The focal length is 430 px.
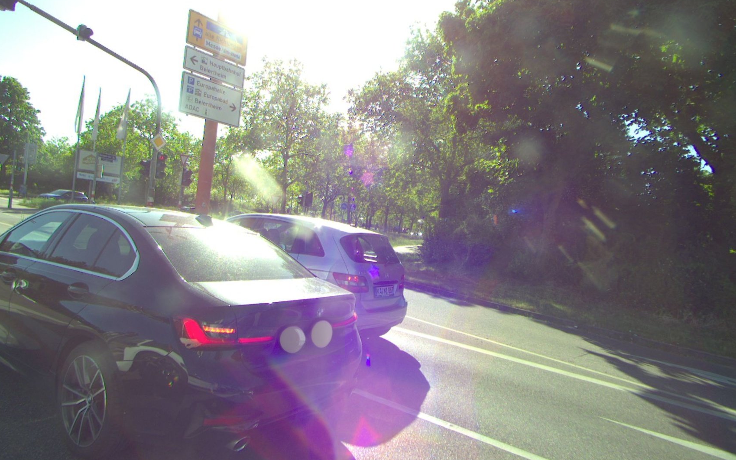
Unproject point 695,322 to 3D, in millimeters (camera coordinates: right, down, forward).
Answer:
(7991, 2172, 10698)

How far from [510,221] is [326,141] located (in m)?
19.1

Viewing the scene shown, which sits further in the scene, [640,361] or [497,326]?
[497,326]

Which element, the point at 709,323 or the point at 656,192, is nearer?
the point at 709,323

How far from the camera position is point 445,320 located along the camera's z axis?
343 inches

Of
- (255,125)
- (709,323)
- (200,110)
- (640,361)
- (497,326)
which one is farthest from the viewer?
(255,125)

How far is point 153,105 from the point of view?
39.3 m

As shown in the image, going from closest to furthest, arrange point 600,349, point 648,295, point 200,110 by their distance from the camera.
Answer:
point 600,349
point 648,295
point 200,110

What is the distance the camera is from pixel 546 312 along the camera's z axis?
35.3 feet

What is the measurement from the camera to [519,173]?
1328 cm

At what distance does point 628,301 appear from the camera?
11832 mm

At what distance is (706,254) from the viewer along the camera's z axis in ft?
39.0

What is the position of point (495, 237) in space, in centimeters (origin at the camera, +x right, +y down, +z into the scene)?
(463, 25, 1575)

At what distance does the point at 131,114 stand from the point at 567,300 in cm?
4033

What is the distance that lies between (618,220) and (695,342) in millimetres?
6274

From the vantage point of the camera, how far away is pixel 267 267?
3225mm

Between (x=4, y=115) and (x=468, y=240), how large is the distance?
6137 centimetres

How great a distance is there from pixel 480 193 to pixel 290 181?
25.0 meters

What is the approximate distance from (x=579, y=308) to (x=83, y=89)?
1449 inches

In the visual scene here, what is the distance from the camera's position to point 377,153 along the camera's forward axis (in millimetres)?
30136

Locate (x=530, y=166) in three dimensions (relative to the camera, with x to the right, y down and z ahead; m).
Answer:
(5.11, -1.93, 13.71)

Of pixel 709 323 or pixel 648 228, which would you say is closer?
pixel 709 323

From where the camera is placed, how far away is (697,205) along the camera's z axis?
15006mm
